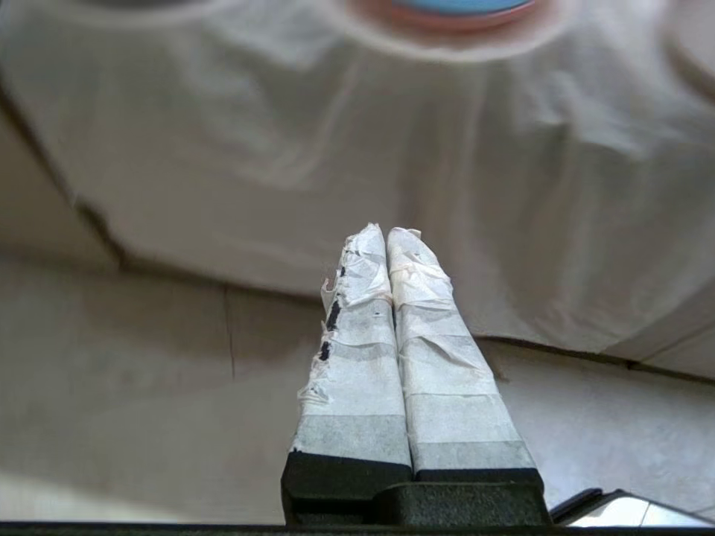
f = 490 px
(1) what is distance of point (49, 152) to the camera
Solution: approx. 47.9 centimetres
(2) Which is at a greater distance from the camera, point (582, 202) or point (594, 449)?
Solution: point (594, 449)
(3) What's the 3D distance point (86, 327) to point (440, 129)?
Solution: approx. 65.9 centimetres
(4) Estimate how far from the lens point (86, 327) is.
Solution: approx. 77.1 centimetres
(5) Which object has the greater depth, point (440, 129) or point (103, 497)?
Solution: point (103, 497)
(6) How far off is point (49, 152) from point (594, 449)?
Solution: approx. 80.6 centimetres
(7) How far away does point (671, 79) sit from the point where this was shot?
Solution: approx. 38.9 centimetres
